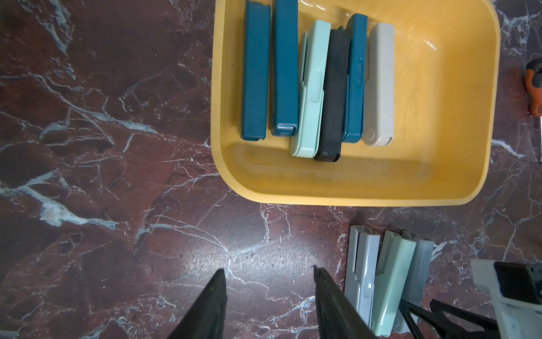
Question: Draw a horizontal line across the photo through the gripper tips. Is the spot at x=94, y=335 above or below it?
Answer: The spot at x=94, y=335 appears below the gripper tips in the photo.

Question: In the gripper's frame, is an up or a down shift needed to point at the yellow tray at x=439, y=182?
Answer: It's down in the gripper's frame.

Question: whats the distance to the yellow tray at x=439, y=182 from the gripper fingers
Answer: 31.7 cm away.

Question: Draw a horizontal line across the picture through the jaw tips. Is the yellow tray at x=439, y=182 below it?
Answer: No.

